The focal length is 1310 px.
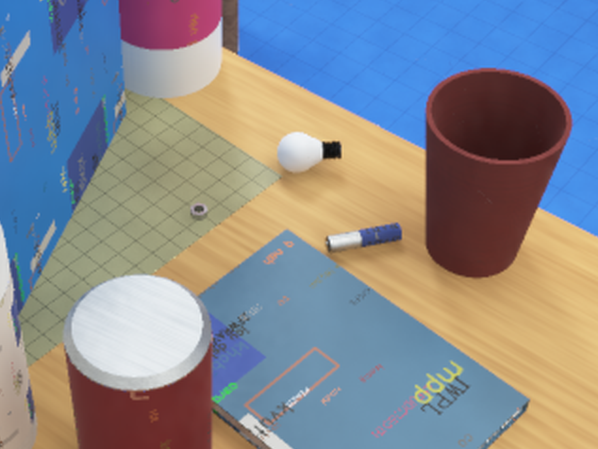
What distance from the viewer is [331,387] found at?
0.69 meters

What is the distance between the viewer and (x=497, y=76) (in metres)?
0.74

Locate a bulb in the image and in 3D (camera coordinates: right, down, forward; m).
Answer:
[306, 151], at (0.004, -0.044, 0.801)

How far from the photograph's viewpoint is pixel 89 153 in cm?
79.1

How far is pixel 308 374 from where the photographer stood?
696 mm

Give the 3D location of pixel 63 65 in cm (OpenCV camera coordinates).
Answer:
(-12.9, -8.8, 71.2)

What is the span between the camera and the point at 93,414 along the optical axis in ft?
1.89

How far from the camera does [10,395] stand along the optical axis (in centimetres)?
61.9

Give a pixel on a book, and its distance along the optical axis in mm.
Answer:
[348,387], 691 mm

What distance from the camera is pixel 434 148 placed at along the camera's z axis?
2.312ft

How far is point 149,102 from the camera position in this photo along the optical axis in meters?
0.86
